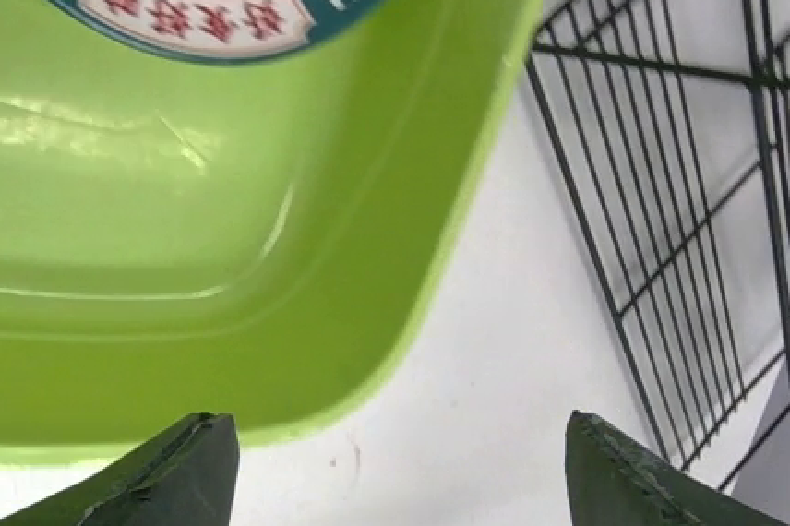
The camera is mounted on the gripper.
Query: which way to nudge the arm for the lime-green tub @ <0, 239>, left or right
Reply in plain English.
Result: Left for the lime-green tub @ <0, 239>.
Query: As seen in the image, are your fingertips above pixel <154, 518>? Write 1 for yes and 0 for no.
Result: 1.
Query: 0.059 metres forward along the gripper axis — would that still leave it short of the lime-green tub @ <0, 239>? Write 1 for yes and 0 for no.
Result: 1
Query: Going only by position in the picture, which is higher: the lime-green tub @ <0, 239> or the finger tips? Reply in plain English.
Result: The lime-green tub @ <0, 239> is higher in the picture.
